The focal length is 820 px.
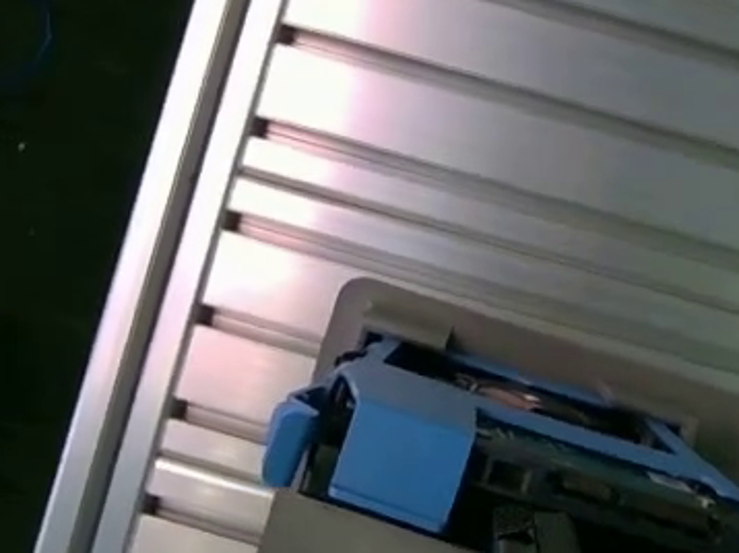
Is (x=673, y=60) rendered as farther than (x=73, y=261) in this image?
No

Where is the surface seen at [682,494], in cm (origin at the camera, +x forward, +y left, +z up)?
(18.5, -7.3, -5.1)

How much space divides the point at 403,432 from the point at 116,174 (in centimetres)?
109.8

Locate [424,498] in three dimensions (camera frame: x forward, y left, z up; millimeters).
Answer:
(174, -12, -46)

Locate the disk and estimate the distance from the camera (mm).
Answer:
(446, 450), 173 mm

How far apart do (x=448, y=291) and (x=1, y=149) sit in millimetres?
1065

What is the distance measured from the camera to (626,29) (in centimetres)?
31.7

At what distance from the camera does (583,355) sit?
322 millimetres

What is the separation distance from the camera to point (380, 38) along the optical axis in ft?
1.088

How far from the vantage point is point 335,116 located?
0.335m

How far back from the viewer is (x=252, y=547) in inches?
13.58

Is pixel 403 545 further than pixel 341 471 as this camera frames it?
Yes

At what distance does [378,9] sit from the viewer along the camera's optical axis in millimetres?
331

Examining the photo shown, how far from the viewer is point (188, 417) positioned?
0.351 m

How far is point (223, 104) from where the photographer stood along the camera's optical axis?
0.341 metres

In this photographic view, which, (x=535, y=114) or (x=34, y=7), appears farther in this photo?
(x=34, y=7)

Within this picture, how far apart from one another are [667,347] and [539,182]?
0.085m

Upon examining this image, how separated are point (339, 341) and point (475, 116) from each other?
0.347 feet
